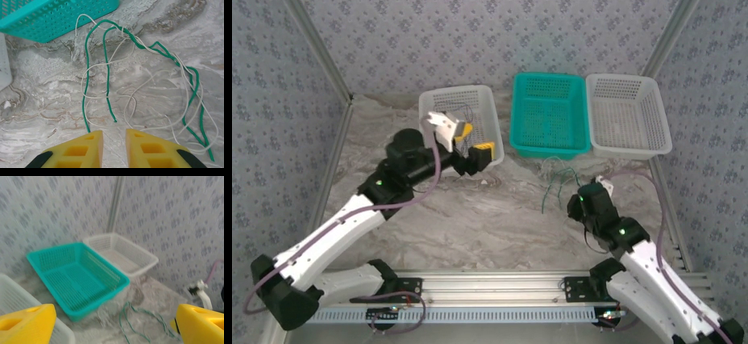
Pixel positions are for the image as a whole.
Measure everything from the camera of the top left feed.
Of point column 126, row 16 and point column 8, row 17, the one nearer the lens is point column 8, row 17.
Depth-wise, point column 79, row 43 exceeds point column 88, row 5 by 5.4 cm.
Looking through the camera, point column 9, row 56 is about 34.5 cm away.
Point column 108, row 60 appears at a camera distance of 24.3 cm.
From the viewpoint of this photo, point column 96, row 93 is 23.6 cm away.
